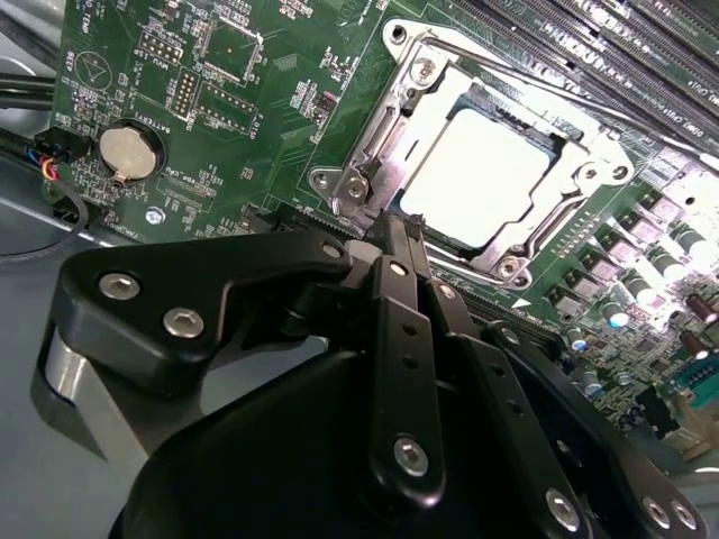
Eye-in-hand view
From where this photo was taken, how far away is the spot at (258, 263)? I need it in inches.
3.7 in.
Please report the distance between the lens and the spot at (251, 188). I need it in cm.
17.1 cm.
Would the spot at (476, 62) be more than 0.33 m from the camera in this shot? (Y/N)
N.
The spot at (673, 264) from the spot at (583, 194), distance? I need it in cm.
4.9 cm.
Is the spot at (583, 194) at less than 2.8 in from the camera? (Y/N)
N.
